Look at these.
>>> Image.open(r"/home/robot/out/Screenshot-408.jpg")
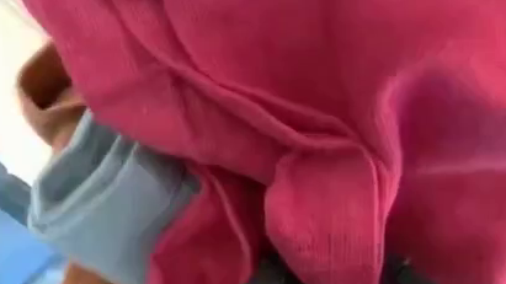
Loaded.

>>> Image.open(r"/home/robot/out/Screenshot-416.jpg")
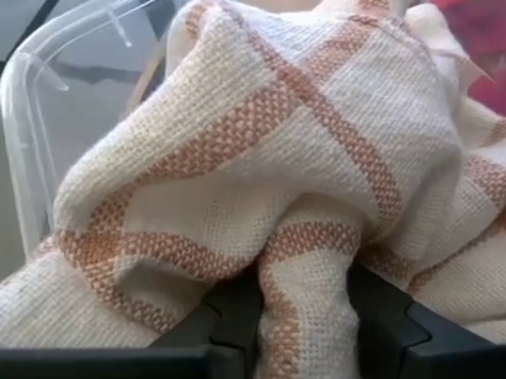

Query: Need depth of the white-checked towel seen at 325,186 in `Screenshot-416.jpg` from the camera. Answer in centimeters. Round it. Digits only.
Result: 8
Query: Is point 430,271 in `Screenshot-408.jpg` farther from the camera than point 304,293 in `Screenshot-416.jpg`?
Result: yes
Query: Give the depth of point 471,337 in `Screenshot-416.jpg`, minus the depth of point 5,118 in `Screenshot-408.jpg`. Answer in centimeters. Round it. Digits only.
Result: -14
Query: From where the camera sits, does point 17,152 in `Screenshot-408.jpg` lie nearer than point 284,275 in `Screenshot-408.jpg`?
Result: no
